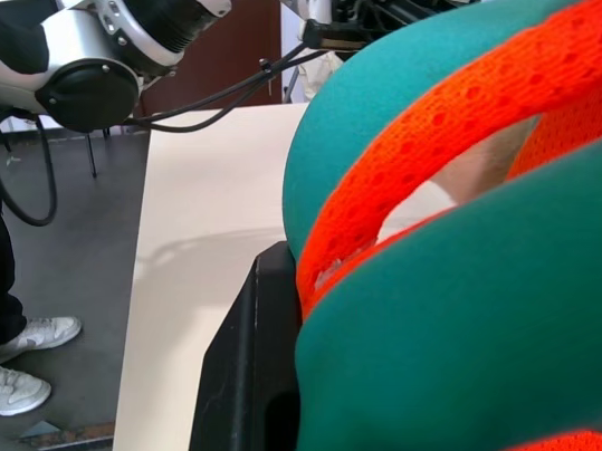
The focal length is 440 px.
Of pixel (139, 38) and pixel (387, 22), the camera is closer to pixel (387, 22).
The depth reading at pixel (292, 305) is 6.8 centimeters.
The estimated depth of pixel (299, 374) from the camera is 6.1 centimeters.
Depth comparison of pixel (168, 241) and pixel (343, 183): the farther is pixel (168, 241).
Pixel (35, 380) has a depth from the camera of 91.3 centimeters.
